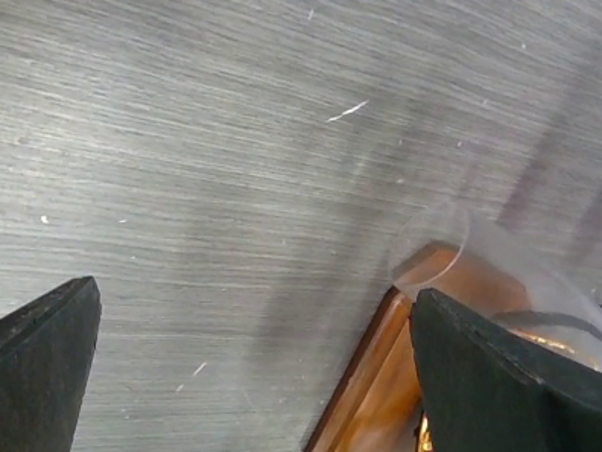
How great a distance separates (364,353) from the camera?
0.41 m

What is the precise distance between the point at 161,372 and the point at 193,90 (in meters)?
0.17

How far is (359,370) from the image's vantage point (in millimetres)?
410

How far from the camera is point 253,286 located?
0.34 meters

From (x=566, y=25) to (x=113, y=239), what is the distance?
0.28 metres

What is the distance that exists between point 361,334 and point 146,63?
0.769ft

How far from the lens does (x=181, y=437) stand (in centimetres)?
38.1

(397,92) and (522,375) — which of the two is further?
(397,92)

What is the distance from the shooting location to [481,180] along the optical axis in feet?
1.25

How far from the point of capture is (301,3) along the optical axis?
0.27 m

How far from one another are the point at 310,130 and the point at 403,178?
0.07m

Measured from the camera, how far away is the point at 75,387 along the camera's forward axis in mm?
127

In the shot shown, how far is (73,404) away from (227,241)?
0.20 metres

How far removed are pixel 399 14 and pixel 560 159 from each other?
0.569ft

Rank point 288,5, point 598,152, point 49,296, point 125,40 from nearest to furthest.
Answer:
point 49,296, point 125,40, point 288,5, point 598,152

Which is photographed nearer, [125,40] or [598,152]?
[125,40]

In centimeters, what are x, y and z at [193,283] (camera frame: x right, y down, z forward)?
(-5.9, 3.2, 32.4)

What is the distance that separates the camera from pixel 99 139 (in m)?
0.26

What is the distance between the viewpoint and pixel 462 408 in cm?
11.4

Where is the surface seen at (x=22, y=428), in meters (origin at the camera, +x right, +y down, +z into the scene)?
(-0.048, 0.035, 0.098)

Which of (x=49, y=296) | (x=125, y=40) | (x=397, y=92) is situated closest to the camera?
(x=49, y=296)

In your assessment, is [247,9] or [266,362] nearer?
[247,9]

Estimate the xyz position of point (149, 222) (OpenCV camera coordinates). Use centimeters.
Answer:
(-7.6, -0.2, 29.4)
